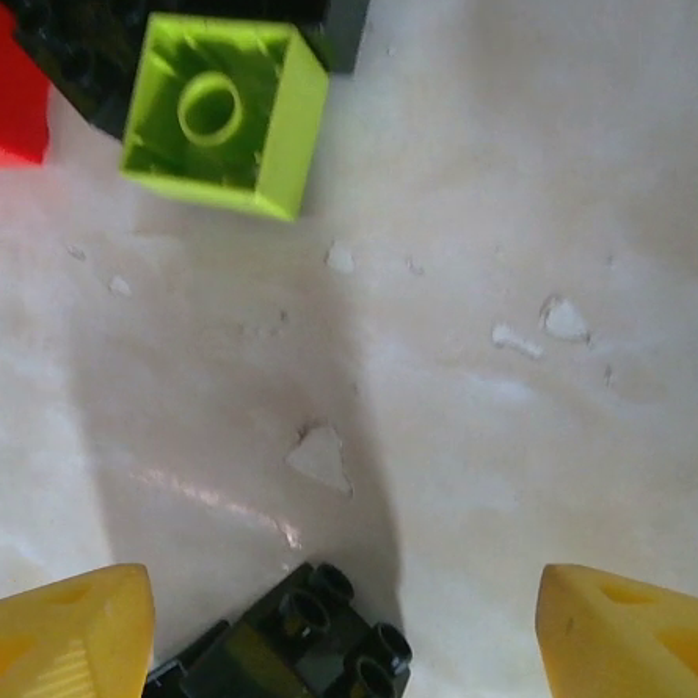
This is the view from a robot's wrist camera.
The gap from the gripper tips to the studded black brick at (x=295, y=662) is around 2.1 cm.
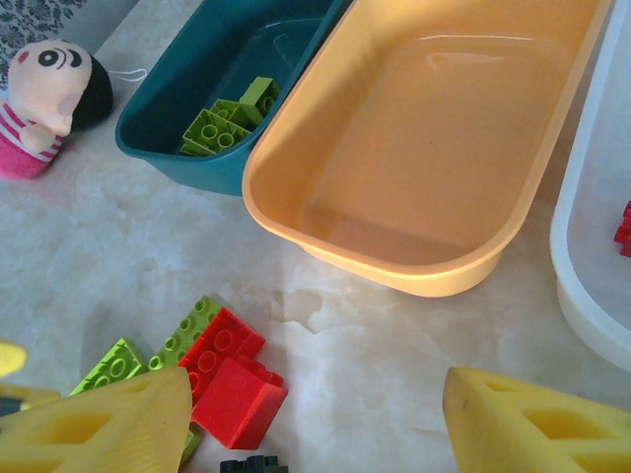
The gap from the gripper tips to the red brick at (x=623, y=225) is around 18.4 cm.
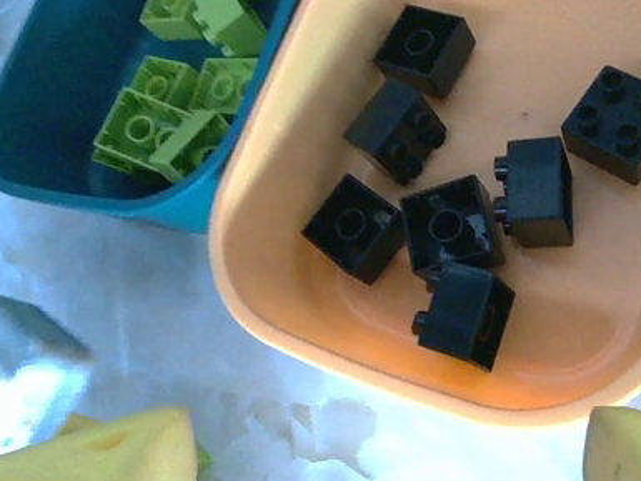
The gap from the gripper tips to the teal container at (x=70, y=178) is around 30.6 cm.
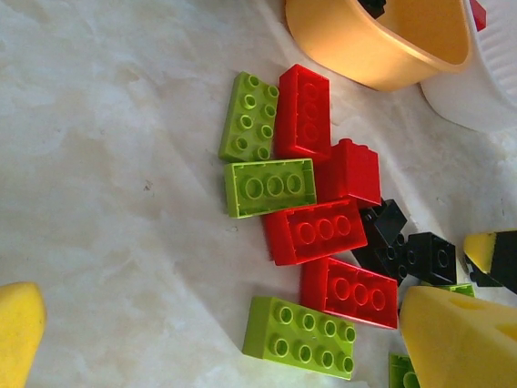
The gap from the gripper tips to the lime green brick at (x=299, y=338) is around 12.3 cm.
